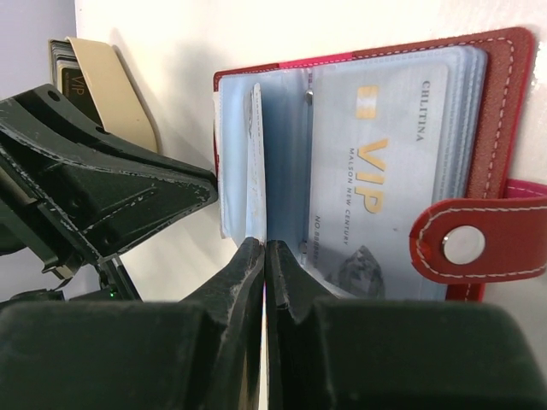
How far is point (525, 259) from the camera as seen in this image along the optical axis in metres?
0.088

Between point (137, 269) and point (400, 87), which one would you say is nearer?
point (400, 87)

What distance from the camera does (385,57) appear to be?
4.38 inches

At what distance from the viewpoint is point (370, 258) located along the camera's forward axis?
125mm

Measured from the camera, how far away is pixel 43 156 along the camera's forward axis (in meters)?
0.173

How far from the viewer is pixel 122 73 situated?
12.53 inches

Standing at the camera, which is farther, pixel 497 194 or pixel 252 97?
pixel 252 97

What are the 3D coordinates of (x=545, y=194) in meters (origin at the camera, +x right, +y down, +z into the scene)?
(0.074, -0.003, 0.090)

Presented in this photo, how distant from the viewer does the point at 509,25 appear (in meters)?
0.091

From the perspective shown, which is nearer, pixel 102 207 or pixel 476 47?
pixel 476 47

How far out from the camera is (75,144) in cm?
18.5

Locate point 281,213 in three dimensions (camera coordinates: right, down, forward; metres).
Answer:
(0.005, 0.004, 0.158)

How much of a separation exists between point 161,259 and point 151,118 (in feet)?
0.447

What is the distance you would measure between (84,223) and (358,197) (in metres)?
0.154

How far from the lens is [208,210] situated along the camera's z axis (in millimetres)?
240

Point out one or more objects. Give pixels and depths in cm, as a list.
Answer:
- thin pale sleeve page [255, 154]: 14.8 cm
- tan oval dish [111, 98]: 28.9 cm
- VIP card [376, 171]: 11.8 cm

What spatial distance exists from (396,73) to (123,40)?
307 millimetres

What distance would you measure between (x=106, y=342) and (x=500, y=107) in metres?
0.110
